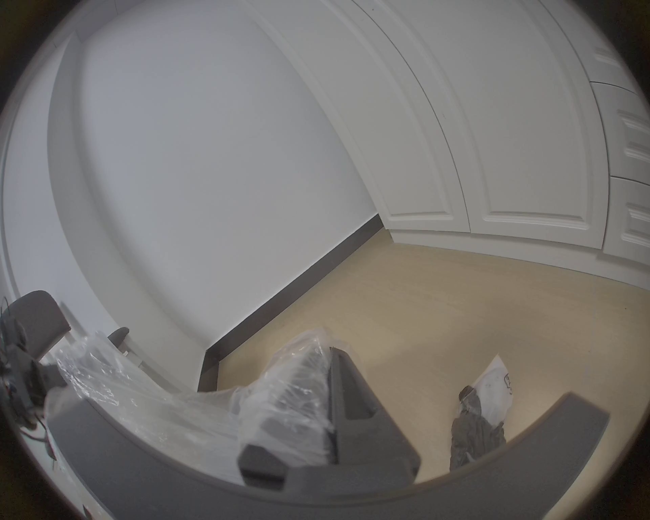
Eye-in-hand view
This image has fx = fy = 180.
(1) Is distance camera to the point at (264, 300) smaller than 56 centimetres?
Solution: nope
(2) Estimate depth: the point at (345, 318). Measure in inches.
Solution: about 23 inches
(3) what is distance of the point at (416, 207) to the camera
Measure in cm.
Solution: about 57 centimetres
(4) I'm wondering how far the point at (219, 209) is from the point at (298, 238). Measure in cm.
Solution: about 38 centimetres
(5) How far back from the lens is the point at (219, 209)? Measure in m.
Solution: about 0.66 metres
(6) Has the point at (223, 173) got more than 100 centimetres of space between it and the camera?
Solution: nope
